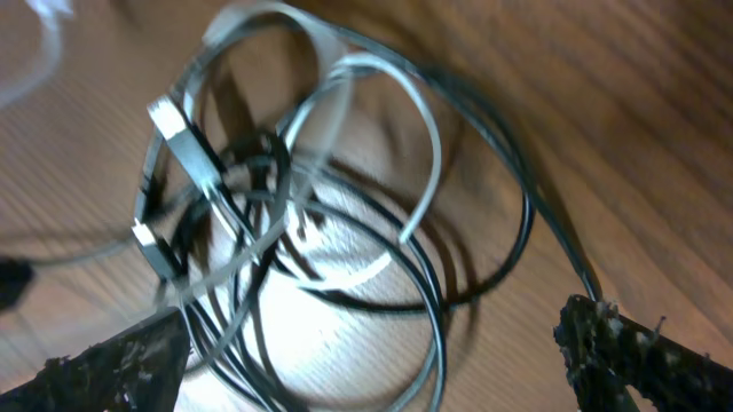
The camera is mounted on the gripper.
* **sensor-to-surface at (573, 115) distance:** 0.146 metres
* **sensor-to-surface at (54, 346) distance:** 0.232 metres
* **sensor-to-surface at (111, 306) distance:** 0.215 metres
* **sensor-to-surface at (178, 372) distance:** 0.091 metres
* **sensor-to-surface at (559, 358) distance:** 0.166 metres
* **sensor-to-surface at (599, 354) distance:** 0.078 metres
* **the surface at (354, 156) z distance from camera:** 0.168 metres
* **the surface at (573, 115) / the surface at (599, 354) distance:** 0.101 metres
